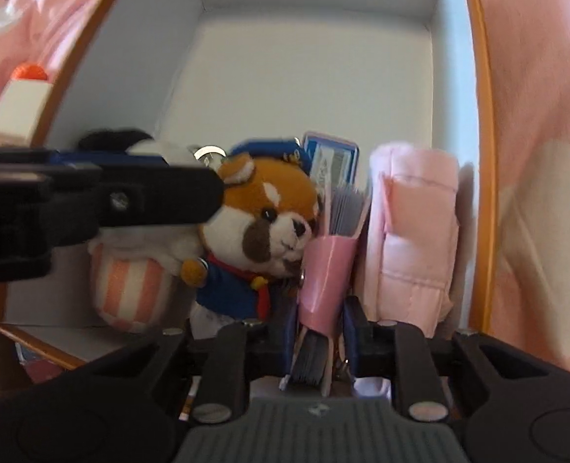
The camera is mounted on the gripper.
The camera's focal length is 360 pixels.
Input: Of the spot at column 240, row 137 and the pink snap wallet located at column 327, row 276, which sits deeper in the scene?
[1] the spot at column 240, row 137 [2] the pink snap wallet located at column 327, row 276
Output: 1
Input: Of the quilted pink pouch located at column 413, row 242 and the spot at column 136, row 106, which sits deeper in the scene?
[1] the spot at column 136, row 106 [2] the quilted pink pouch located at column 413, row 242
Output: 1
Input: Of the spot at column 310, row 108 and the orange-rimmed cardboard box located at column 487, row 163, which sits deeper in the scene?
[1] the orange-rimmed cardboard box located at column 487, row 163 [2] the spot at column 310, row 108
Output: 2
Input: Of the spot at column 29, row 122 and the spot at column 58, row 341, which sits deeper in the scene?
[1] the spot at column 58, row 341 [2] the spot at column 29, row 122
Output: 2
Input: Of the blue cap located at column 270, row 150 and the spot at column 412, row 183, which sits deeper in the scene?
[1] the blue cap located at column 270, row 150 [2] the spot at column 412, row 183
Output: 1
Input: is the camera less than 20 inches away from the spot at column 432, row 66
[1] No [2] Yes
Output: 2
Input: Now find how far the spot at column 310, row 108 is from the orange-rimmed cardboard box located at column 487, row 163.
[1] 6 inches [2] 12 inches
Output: 1
